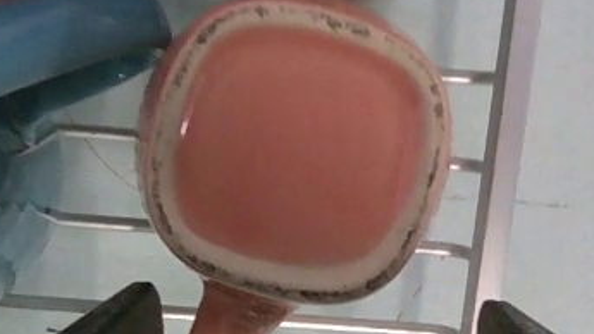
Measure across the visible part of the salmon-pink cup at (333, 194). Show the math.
Actual size ≈ 4.4 cm
Opposite edges: (150, 217), (442, 181)
Size in pixels = √((442 - 150)² + (217 - 181)²) = 294 px
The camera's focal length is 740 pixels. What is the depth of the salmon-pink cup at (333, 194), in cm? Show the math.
Distance from the camera = focal length · actual size / size in pixels = 740 · 4.4 / 294 = 11.1 cm
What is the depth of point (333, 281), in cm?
11.3
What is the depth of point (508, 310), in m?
0.125
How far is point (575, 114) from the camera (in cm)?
24.4
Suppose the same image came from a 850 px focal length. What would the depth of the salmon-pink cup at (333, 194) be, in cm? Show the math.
Distance from the camera = focal length · actual size / size in pixels = 850 · 4.4 / 294 = 12.7 cm
